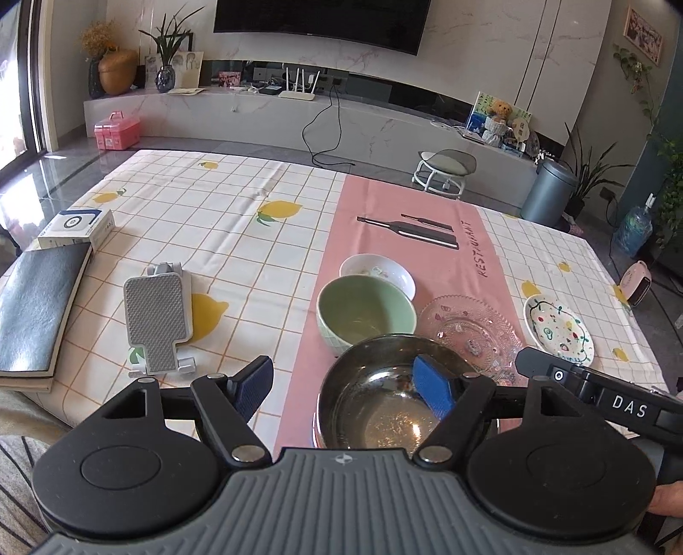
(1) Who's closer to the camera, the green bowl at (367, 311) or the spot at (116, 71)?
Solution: green bowl at (367, 311)
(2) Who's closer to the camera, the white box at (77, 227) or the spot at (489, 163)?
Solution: white box at (77, 227)
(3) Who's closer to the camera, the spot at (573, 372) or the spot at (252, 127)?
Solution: spot at (573, 372)
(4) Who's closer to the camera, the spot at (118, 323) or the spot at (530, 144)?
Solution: spot at (118, 323)
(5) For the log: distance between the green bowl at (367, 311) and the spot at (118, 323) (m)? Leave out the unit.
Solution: 0.282
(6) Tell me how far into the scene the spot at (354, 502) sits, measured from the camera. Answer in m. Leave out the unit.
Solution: 0.046
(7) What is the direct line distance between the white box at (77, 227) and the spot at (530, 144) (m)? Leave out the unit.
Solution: 2.228
